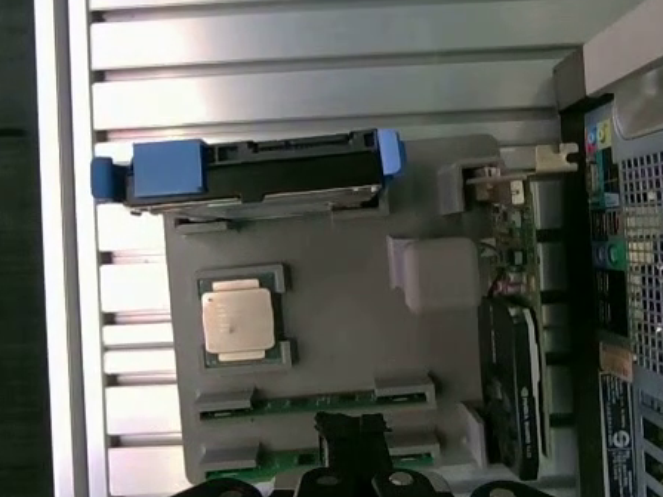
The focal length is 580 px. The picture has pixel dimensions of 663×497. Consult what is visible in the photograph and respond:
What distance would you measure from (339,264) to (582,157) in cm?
16.3

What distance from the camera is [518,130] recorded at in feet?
1.222

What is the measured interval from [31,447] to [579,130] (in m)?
1.270

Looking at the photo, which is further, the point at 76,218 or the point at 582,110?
the point at 76,218

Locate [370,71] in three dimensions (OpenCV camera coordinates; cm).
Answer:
(2.5, -11.4, 37.2)

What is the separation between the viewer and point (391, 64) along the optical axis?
0.372 metres

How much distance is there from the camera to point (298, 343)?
0.371 meters

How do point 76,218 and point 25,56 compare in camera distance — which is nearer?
point 76,218

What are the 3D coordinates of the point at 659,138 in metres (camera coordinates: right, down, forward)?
(0.159, -0.053, 0.280)

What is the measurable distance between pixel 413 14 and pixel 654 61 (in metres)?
0.164

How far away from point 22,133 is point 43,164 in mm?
987

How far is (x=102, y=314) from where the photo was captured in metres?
0.381

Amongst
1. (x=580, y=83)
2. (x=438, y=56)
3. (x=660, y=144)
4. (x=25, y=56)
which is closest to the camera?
(x=660, y=144)

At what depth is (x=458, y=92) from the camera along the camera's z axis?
0.371 m

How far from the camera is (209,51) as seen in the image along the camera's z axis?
37.4 cm

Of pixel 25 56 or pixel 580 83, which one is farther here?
pixel 25 56

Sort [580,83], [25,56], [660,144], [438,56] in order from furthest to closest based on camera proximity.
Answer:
[25,56]
[438,56]
[580,83]
[660,144]

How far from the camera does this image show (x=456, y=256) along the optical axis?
0.233 meters

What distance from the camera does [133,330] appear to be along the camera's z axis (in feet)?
1.244

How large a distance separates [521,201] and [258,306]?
0.542 ft

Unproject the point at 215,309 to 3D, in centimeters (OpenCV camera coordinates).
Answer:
(-7.1, 3.7, 35.8)

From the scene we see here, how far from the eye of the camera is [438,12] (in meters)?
0.371

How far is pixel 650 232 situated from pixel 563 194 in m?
0.077
